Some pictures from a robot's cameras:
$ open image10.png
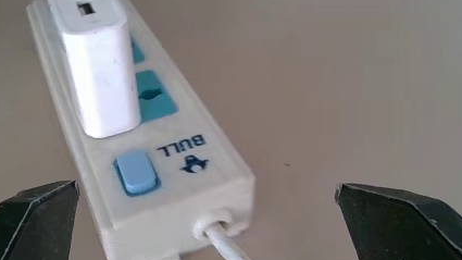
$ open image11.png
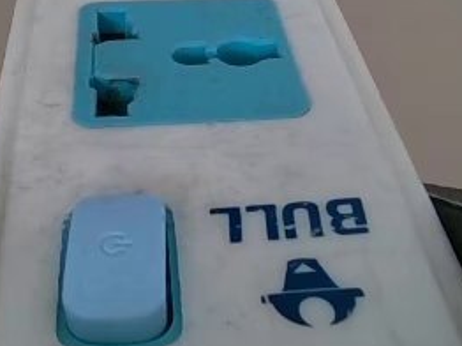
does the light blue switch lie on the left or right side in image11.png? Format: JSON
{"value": "left"}
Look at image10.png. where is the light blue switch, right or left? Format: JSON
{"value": "left"}
